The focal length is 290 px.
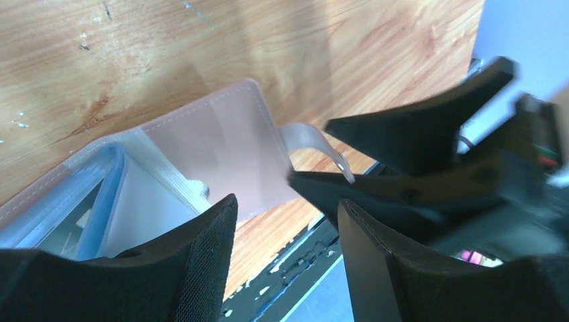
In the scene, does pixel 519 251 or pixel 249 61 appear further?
pixel 249 61

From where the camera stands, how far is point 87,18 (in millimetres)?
120

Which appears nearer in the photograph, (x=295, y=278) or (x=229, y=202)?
(x=229, y=202)

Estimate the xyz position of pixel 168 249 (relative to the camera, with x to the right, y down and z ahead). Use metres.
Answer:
(-0.033, 0.023, 0.078)

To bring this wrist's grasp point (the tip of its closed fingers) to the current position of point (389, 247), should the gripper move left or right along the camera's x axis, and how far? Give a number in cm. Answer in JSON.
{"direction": "right", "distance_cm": 2.9}

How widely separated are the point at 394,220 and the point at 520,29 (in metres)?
0.49

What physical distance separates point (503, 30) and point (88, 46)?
22.58 inches

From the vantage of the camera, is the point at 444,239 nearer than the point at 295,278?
Yes

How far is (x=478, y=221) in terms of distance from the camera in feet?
0.37

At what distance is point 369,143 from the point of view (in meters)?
0.22

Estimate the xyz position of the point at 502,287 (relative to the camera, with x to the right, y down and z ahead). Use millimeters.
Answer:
(29, 17, 39)

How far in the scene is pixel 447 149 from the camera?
0.19 metres

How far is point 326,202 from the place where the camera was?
0.587ft

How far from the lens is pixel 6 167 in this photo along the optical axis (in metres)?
0.12

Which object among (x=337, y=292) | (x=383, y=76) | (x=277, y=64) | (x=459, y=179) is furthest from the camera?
(x=337, y=292)

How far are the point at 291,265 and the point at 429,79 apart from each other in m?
0.30

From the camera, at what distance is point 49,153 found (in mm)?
130

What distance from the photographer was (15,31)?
0.11 meters

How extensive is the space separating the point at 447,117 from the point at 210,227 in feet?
0.51

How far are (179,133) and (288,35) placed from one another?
4.09 inches

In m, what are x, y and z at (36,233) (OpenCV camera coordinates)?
(-0.107, 0.029, 0.121)

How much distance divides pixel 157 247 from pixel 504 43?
1.962 ft

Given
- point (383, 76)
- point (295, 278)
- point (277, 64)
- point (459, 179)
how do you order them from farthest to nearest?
point (295, 278) > point (383, 76) > point (277, 64) > point (459, 179)

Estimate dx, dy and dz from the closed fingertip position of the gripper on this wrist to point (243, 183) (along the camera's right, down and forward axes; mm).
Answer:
(-28, -6, 30)

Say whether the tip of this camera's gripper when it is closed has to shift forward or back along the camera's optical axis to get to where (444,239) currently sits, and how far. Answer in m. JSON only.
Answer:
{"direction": "back", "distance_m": 0.020}

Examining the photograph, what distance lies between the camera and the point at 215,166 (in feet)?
0.55

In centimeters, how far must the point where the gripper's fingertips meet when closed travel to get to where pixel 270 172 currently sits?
3.4
